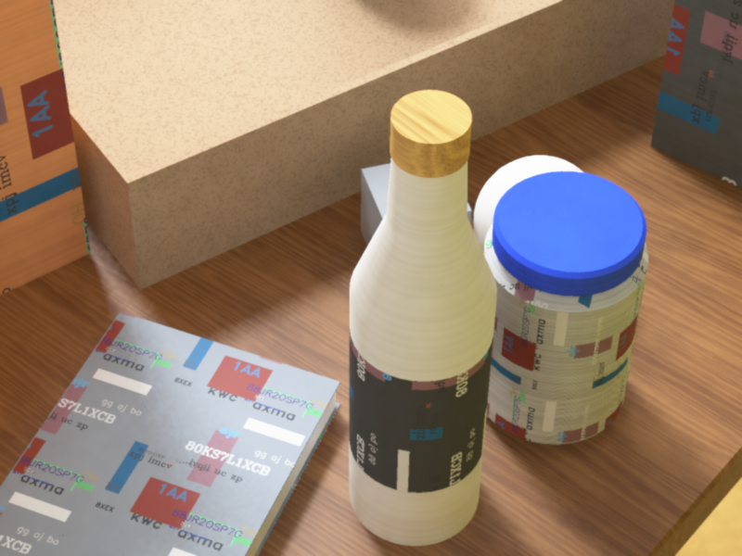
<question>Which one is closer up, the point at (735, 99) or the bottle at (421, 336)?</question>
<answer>The bottle at (421, 336) is closer.</answer>
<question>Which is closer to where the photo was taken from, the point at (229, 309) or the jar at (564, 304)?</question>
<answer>Pretty sure it's the jar at (564, 304).</answer>
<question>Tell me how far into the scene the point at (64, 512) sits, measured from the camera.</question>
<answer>The camera is 79.6 centimeters from the point at (64, 512).</answer>
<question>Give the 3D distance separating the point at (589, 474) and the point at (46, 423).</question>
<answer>25.4 centimeters</answer>
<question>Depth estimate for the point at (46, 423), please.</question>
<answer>I'd estimate 83.1 centimeters.</answer>
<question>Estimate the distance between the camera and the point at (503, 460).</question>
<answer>84.1 centimeters.</answer>
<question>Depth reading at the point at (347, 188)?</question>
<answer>Roughly 95.8 centimeters from the viewpoint.</answer>
